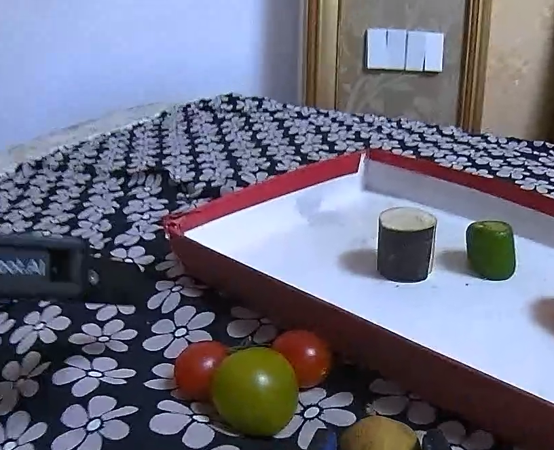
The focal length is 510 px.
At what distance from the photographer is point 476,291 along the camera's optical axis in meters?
0.268

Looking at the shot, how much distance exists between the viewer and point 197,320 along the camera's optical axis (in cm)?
26.1

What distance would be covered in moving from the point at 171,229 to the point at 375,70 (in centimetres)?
87.4

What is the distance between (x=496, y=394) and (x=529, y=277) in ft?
0.466

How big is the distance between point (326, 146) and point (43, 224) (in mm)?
315

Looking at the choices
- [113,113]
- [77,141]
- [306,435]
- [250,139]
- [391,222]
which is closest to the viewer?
[306,435]

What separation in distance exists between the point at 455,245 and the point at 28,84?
0.997m

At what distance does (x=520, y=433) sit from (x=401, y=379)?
0.055 metres

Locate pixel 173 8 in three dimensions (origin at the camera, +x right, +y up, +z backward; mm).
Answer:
(-241, 477, -1031)

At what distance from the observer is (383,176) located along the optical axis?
39.8cm

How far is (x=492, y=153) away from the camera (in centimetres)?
55.1

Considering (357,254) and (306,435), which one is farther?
(357,254)

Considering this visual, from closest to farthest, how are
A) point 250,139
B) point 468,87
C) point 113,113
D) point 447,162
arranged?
1. point 447,162
2. point 250,139
3. point 113,113
4. point 468,87

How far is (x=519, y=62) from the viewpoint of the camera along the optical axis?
109.4cm

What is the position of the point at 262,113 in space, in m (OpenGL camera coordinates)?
(-0.026, 0.170, -0.767)

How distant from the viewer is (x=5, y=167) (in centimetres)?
64.7

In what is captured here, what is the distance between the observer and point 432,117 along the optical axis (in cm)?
109.8

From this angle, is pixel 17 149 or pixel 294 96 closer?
pixel 17 149

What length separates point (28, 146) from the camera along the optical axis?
76.8cm

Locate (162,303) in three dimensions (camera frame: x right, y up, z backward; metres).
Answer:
(-0.065, -0.042, -0.280)

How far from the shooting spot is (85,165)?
0.575 metres

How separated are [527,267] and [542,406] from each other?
0.159 m

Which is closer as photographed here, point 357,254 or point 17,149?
point 357,254
